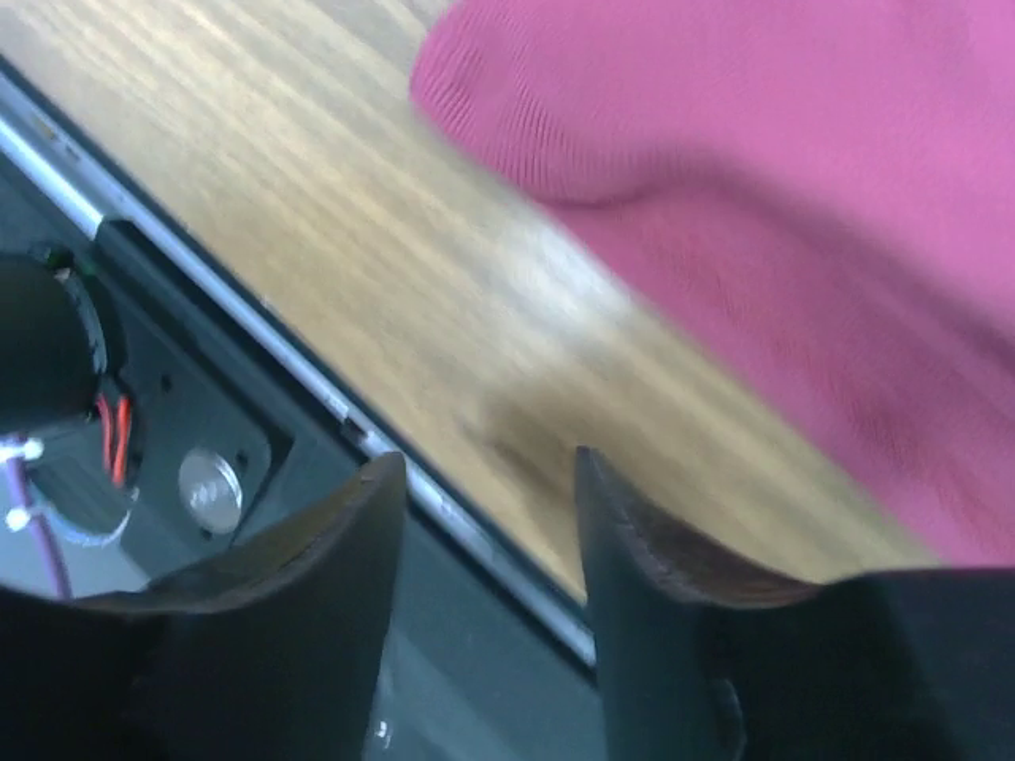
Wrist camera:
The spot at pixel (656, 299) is 0 millimetres above the tabletop.
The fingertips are 25 millimetres off the tabletop.
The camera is 149 millimetres above the tabletop.
